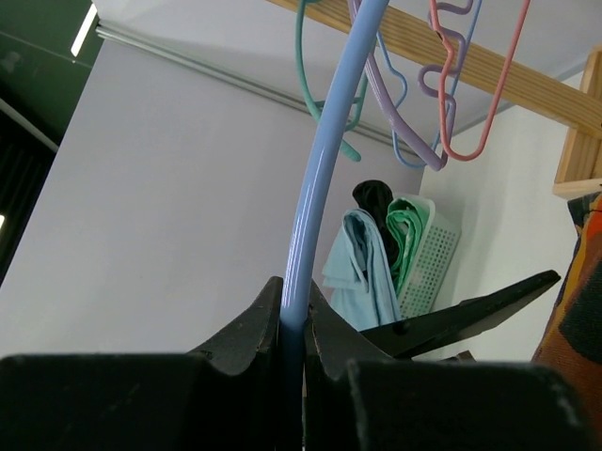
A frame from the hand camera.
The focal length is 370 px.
Measure the white basket at [428, 254] to pixel [37, 167], straight line. A rough figure will do.
=> roughly 326 centimetres
Which of these is closer to the viewer: the white basket at [428, 254] or pixel [37, 167]?
=> The white basket at [428, 254], I think.
What depth would a depth sensor at the camera report for pixel [509, 123]? A rough figure will do.
=> I'd estimate 76 centimetres.
Tell me the distance from the camera to pixel [191, 54]. A rough figure will do.
=> 97 centimetres, roughly.
Which sits closer to the camera, pixel [101, 17] or pixel [420, 303], in this frame?
=> That would be pixel [420, 303].
How far from the camera would you say pixel [344, 354] is? A rough figure will do.
=> Approximately 8 centimetres.
